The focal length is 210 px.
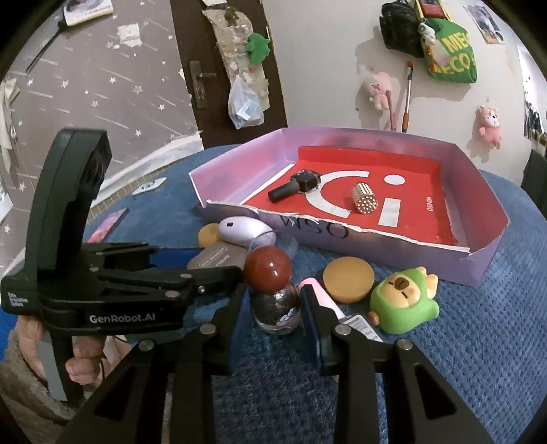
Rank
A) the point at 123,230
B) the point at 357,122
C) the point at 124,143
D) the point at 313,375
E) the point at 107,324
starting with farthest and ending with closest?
the point at 357,122 → the point at 124,143 → the point at 123,230 → the point at 313,375 → the point at 107,324

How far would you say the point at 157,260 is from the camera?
0.164 meters

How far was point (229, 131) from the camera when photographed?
996 millimetres

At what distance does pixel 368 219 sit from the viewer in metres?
0.212

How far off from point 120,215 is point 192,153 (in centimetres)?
53.2

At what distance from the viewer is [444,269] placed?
0.123m

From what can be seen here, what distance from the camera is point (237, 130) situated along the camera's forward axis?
1047 mm

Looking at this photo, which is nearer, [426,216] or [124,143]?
[426,216]

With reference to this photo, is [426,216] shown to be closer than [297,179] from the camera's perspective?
Yes

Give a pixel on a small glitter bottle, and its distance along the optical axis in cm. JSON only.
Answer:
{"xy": [277, 309], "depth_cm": 11.5}

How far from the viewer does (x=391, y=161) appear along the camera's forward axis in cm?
28.3

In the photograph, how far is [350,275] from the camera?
0.142 meters

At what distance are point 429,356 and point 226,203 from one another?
0.217m

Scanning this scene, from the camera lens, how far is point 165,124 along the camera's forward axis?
2.144 feet

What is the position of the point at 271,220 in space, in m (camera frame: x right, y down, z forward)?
(-0.002, -0.015, 0.187)

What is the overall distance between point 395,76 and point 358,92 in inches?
11.10

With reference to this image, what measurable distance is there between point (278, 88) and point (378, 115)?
722 millimetres

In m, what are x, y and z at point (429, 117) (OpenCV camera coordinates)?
(0.928, -0.721, 0.840)
